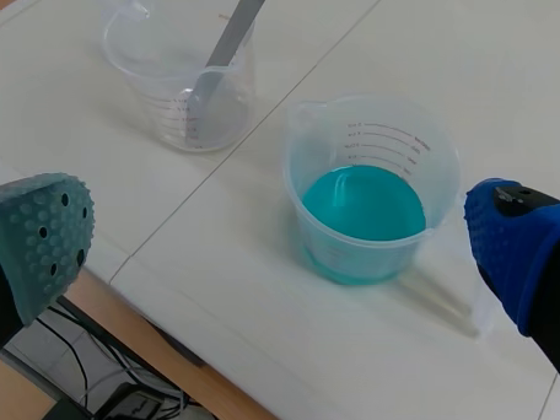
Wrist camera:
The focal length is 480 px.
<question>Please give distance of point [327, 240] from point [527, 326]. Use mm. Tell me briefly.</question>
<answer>The straight-line distance between point [327, 240] and point [527, 326] is 152 mm.</answer>
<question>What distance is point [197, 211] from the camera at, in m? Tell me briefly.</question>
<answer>Point [197, 211] lies at roughly 0.336 m from the camera.</answer>
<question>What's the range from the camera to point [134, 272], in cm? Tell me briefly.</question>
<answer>The distance from the camera to point [134, 272] is 31.7 cm.</answer>
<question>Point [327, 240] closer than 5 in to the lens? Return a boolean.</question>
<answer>False</answer>
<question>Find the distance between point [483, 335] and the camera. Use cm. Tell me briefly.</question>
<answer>Point [483, 335] lies at roughly 28.3 cm from the camera.</answer>
